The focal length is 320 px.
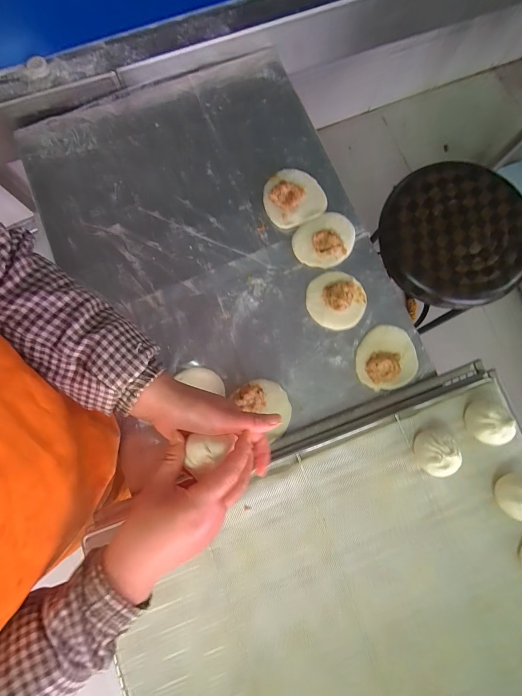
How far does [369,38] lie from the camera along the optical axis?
83.5 centimetres

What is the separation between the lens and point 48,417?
0.253m

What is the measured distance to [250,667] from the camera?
15.25 inches

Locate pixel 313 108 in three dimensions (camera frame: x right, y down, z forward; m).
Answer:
(0.173, -0.795, 1.046)

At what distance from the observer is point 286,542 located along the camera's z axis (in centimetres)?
41.1

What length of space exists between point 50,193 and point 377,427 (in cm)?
65.5

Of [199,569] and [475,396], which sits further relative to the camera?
[475,396]

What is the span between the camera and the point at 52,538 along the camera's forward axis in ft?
0.823

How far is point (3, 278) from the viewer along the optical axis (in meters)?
0.253

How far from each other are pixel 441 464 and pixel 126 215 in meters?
0.587

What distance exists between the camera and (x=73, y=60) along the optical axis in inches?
20.00

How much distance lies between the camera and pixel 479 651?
390mm

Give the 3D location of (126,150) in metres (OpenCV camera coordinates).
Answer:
(-0.241, -0.354, 0.565)

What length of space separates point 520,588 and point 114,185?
2.767ft

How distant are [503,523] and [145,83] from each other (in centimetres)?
87.7

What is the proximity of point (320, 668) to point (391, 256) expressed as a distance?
2.271 ft

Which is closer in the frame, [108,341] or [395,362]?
[108,341]

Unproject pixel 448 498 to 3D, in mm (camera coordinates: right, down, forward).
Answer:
(248, 199, 418)

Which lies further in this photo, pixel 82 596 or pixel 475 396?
pixel 475 396

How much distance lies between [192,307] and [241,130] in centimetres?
35.5

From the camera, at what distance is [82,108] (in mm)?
544
